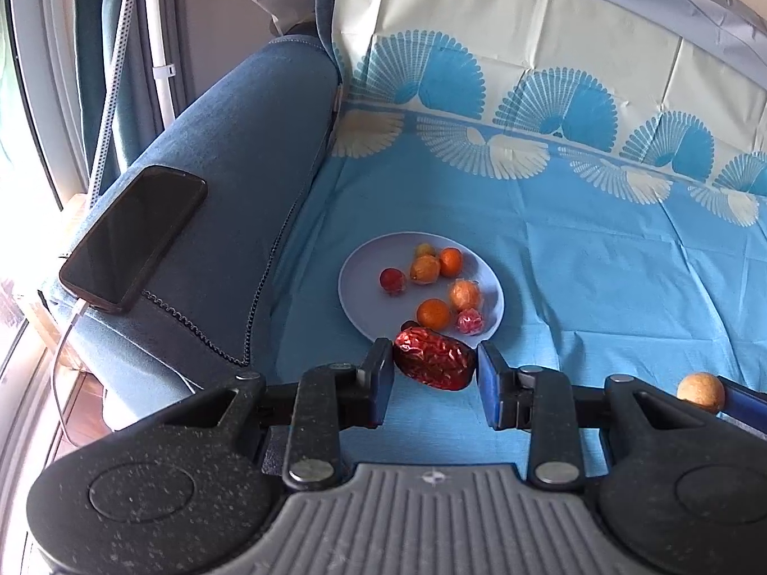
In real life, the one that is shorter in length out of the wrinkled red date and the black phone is the wrinkled red date.
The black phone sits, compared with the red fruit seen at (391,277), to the left in the photo.
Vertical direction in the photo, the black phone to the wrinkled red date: down.
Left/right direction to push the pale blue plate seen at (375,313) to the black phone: left.
